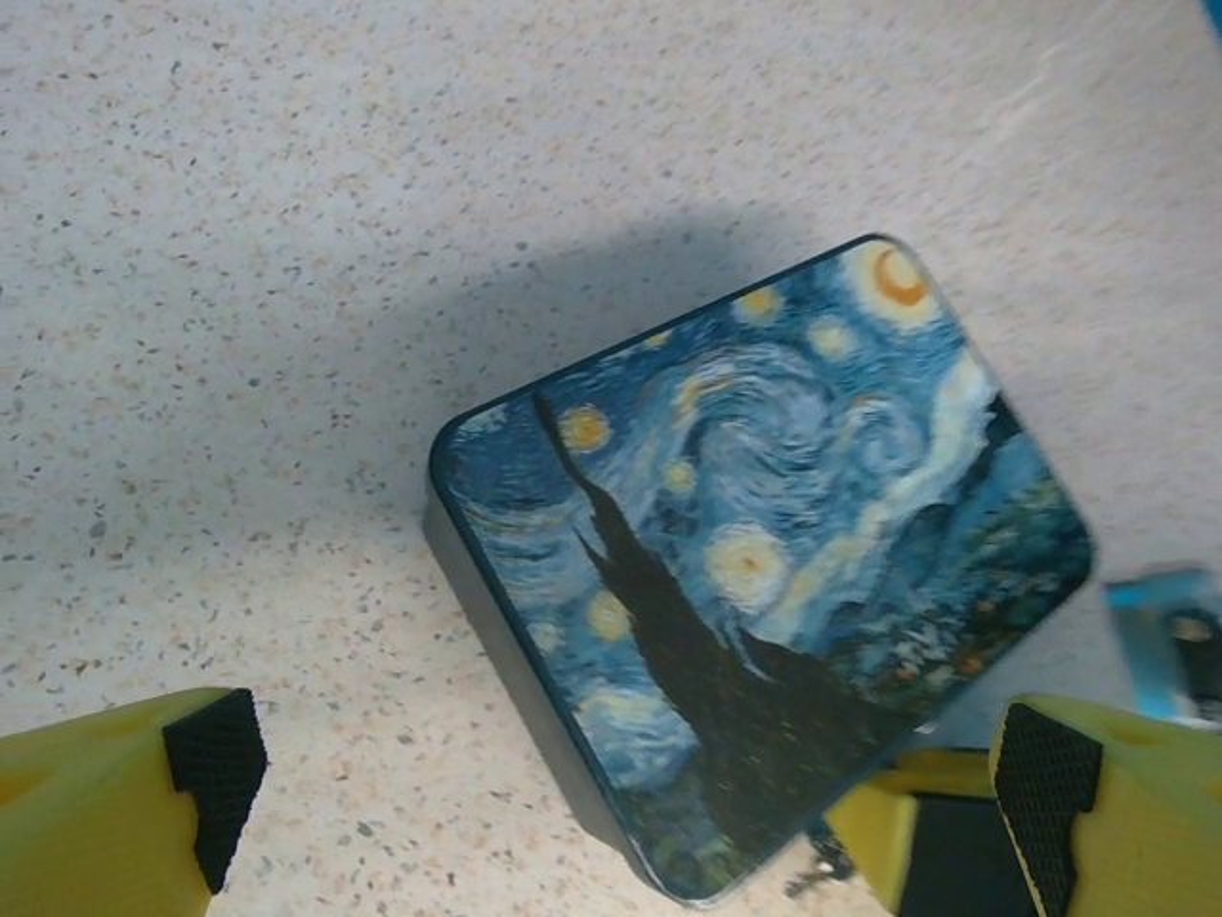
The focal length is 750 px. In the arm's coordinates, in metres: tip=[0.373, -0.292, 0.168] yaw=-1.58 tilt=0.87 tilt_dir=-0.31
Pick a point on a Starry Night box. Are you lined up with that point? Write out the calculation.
Starry Night box: pixel (764, 574)
Where the gripper would land if it went straight down: (462, 724)
Error right in the image ≈ 0.065 m
Error up in the image ≈ 0.038 m
Image right, in the arm's axes = (cos(yaw), sin(yaw)) = (cos(-1.58), sin(-1.58)) = (-0.009, -1.000)
Image up, in the arm's axes = (-sin(yaw), cos(yaw)) = (1.000, -0.009)
Move = error right * image right + error up * image up = 0.065 * (-0.009, -1.000) + 0.038 * (1.000, -0.009) = (0.037, -0.065) m
Target = tip + move = (0.373, -0.292) + (0.037, -0.065) = (0.410, -0.357) m
Distance to move = sqrt(0.037^2 + (-0.065)^2) = 0.075 m
Lined up (within 0.02 m)? 0.075 >= 0.02, so no
